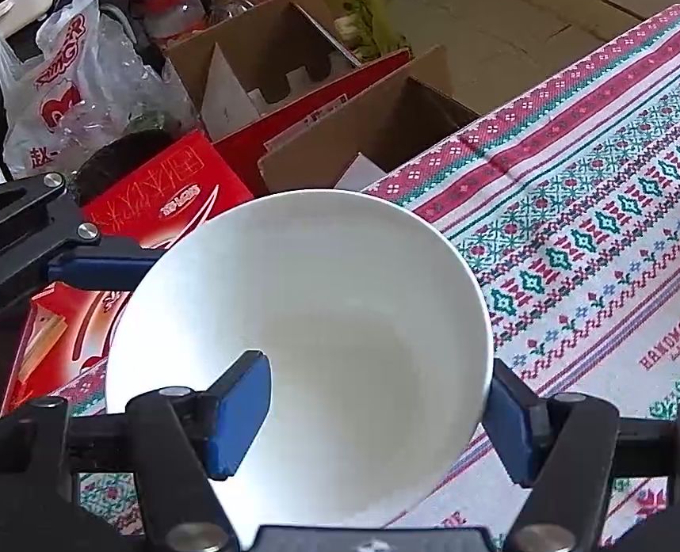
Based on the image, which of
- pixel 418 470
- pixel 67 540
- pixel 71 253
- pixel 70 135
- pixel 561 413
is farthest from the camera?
pixel 70 135

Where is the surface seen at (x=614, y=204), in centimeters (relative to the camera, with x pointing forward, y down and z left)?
(28.5, -3.6, -14.4)

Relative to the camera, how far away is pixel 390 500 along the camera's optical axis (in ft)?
0.45

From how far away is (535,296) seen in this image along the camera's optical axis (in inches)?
10.62

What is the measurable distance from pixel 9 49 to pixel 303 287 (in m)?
1.21

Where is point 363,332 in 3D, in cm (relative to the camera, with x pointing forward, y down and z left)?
(17.3, 1.6, -0.7)

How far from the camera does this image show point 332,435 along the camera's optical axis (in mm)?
163

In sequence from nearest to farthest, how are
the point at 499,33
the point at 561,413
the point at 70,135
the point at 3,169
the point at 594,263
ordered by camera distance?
the point at 561,413
the point at 594,263
the point at 70,135
the point at 3,169
the point at 499,33

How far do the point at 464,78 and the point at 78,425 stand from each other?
1.27m

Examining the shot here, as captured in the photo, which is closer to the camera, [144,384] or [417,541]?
[417,541]

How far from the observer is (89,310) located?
1.758 feet

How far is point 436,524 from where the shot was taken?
22.4 centimetres

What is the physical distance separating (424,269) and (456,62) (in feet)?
4.08

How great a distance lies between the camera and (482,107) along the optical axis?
1170 millimetres

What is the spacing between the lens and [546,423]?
10.1cm

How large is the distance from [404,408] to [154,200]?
1.682 feet

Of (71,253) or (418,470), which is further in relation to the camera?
(71,253)

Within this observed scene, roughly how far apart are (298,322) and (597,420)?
0.347 ft

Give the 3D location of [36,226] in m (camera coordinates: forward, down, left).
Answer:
(0.191, -0.016, 0.109)

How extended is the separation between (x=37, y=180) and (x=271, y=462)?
0.424 ft

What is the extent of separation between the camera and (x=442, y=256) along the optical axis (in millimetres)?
155

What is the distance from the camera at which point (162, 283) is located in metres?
0.17
